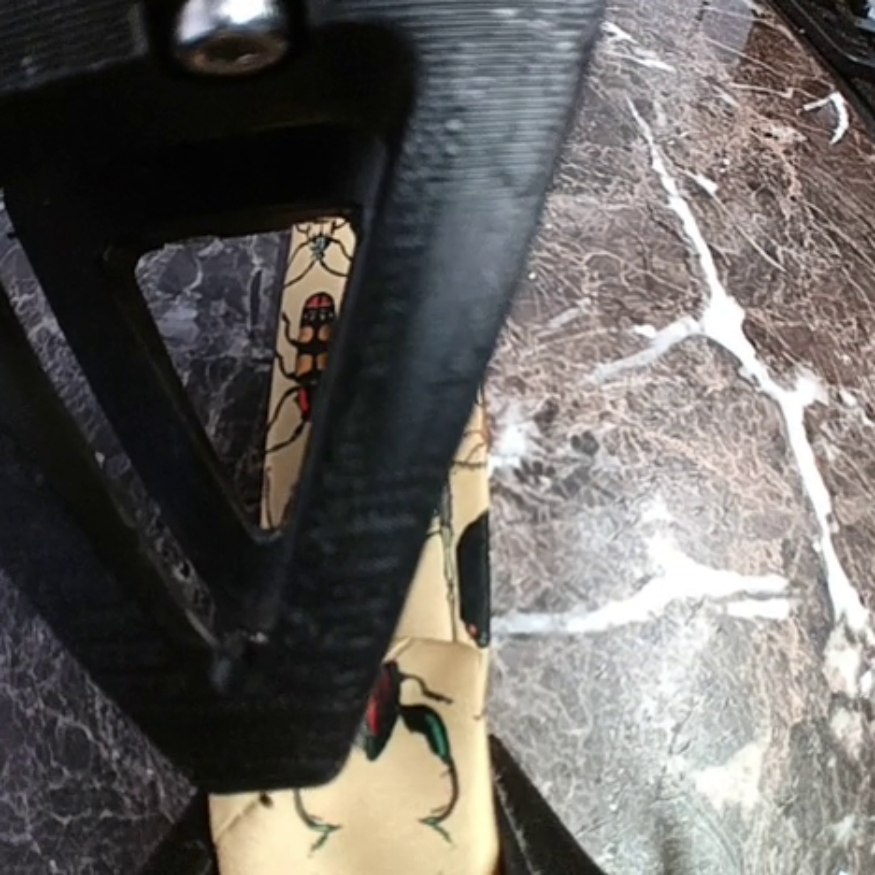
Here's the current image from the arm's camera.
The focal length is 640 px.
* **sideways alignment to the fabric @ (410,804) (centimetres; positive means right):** +0.5
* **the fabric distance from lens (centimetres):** 6.8
